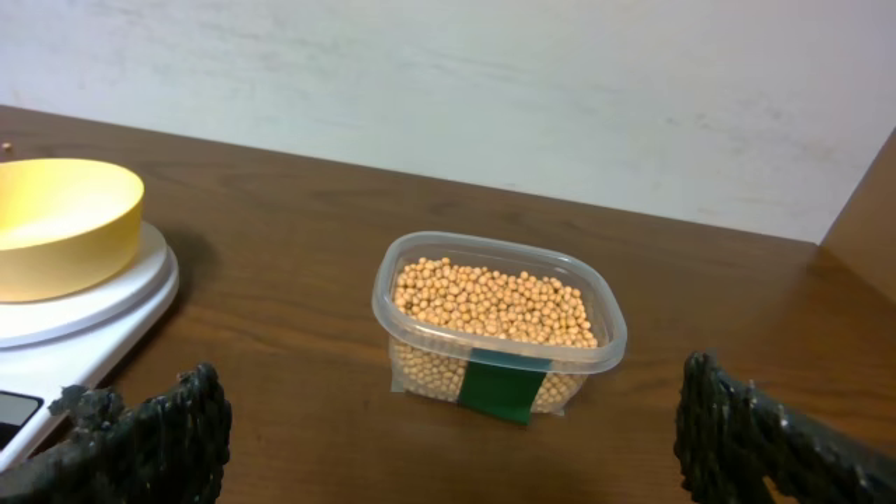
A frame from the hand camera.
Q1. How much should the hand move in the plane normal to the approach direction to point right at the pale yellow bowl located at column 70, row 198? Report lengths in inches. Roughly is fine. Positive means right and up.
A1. (-10, -1)

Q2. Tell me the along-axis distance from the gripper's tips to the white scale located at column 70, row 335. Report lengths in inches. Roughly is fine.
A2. 6

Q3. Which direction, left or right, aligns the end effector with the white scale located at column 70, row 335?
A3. left

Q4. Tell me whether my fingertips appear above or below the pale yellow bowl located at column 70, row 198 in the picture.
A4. Below.

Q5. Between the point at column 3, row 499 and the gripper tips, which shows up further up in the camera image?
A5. The gripper tips.

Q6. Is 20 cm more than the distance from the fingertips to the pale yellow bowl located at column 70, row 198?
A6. No.

